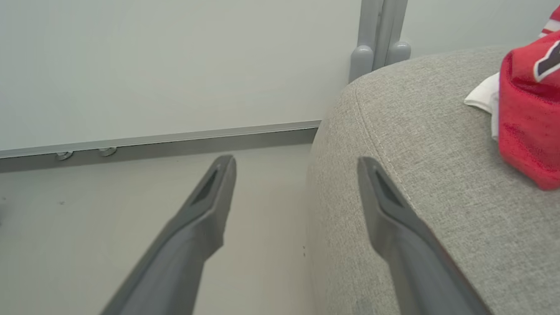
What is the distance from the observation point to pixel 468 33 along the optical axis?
528 mm

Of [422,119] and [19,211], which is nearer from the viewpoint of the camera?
[422,119]

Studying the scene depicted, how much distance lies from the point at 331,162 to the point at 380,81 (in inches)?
3.39

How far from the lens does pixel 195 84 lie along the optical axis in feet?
1.84

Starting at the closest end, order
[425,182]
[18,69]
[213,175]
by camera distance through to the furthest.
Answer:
1. [213,175]
2. [425,182]
3. [18,69]

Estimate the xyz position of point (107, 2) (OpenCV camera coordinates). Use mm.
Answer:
(-264, -237, 452)

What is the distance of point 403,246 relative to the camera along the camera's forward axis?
2.95 inches

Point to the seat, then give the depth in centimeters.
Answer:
[479,239], 15.0 centimeters

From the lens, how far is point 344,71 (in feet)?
1.85

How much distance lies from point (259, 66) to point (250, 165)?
0.716 feet

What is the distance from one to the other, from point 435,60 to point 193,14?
374 mm

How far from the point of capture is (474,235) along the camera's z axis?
5.99 inches

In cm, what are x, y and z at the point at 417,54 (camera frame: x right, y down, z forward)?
(25.5, -19.0, 55.0)

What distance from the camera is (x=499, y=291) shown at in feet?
0.44

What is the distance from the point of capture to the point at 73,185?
65.6 cm

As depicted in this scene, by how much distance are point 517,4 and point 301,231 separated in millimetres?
544

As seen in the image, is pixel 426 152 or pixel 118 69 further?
pixel 118 69

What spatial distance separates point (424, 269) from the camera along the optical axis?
0.07 m
